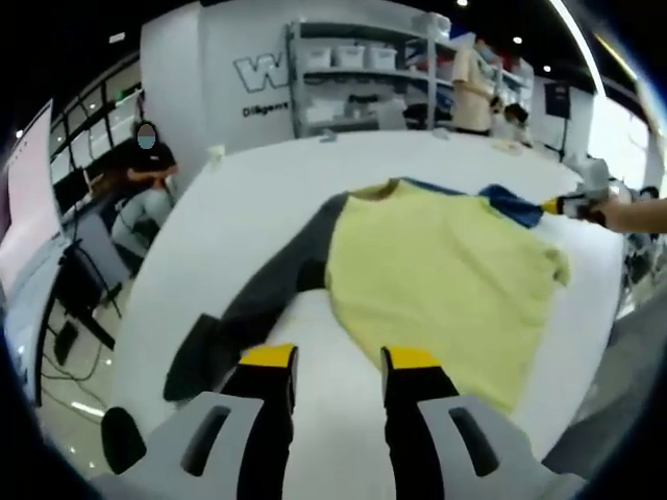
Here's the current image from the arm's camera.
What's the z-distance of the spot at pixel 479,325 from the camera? 18.5 cm
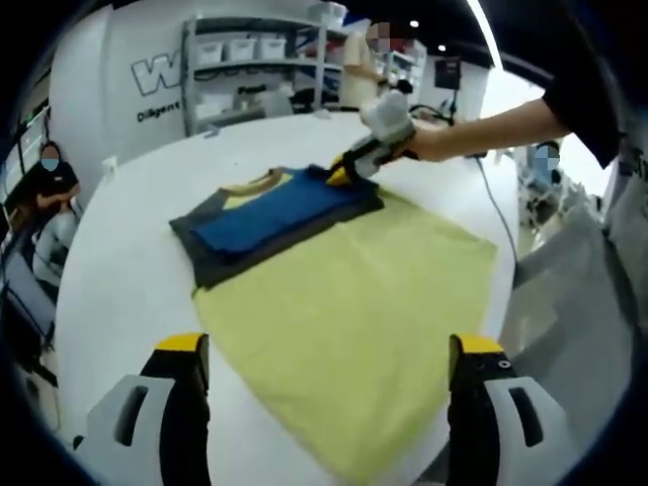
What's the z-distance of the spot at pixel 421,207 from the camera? 36.6 cm
